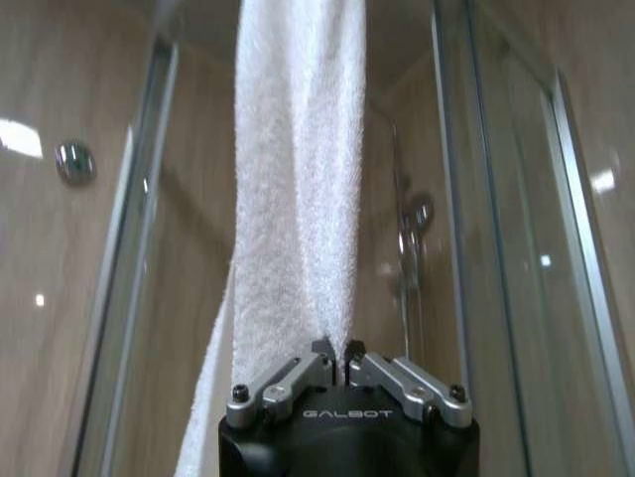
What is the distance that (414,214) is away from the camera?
1.06m

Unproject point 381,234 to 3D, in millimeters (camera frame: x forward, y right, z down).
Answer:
(1176, 225, -26)

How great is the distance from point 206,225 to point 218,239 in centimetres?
5.3

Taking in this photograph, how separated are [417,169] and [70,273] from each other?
1.04 m

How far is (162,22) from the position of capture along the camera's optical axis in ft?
2.22

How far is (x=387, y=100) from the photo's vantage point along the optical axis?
1.25 meters

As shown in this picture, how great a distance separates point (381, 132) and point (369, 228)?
278 mm

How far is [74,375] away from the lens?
805 millimetres

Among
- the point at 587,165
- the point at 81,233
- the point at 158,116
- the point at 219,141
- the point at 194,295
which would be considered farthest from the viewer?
the point at 219,141

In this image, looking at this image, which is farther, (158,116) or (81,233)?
(81,233)

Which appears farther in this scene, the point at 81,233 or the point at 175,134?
the point at 175,134

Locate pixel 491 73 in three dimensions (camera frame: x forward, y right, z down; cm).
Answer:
(62.7, 33.7, -25.0)

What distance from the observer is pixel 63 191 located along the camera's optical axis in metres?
0.87

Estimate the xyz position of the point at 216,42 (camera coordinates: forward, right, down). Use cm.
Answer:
(114.2, -36.7, -53.7)

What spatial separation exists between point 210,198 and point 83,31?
52.2cm

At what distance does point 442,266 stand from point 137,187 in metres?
0.80

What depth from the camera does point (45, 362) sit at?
0.78 metres

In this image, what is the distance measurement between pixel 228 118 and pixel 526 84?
94.1 centimetres

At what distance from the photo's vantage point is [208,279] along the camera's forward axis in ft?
3.42

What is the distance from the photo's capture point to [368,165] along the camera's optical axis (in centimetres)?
127.6

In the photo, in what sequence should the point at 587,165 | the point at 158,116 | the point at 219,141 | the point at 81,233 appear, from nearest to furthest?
the point at 158,116 < the point at 587,165 < the point at 81,233 < the point at 219,141

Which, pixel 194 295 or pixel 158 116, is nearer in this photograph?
pixel 158 116

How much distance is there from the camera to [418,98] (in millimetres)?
1140
